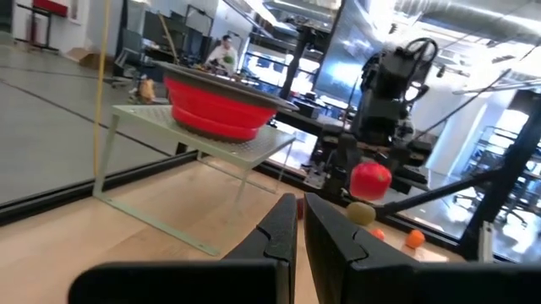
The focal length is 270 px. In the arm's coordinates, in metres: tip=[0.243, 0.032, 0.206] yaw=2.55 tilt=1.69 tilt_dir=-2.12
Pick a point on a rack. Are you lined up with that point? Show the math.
Rack: pixel (182, 139)
Spot straight below the gripper: below the image
Offset right in the image ~ -0.121 m
Offset up in the image ~ 0.267 m
Image right, in the arm's axes = (cos(yaw), sin(yaw)) = (cos(2.55), sin(2.55)) = (-0.830, 0.558)
Image up, in the arm's axes = (-sin(yaw), cos(yaw)) = (-0.558, -0.830)
Move = offset right * image right + offset up * image up = -0.121 * (-0.830, 0.558) + 0.267 * (-0.558, -0.830) = (-0.049, -0.289) m
Target = tip + move = (0.243, 0.032) + (-0.049, -0.289) = (0.194, -0.257) m
Length of the move = sqrt((-0.049)**2 + (-0.289)**2) = 0.293 m
Lined up (within 0.02 m)? 0.293 >= 0.02, so no
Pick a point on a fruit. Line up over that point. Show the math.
Fruit: pixel (369, 179)
Spot straight below the gripper: below the image
Offset right in the image ~ 0.151 m
Offset up in the image ~ 0.283 m
Image right, in the arm's axes = (cos(yaw), sin(yaw)) = (cos(2.55), sin(2.55)) = (-0.830, 0.558)
Image up, in the arm's axes = (-sin(yaw), cos(yaw)) = (-0.558, -0.830)
Move = offset right * image right + offset up * image up = 0.151 * (-0.830, 0.558) + 0.283 * (-0.558, -0.830) = (-0.283, -0.151) m
Target = tip + move = (0.243, 0.032) + (-0.283, -0.151) = (-0.040, -0.119) m
Length of the move = sqrt((-0.283)**2 + (-0.151)**2) = 0.321 m
Lined up to begin with (within 0.02 m)? 0.321 >= 0.02, so no
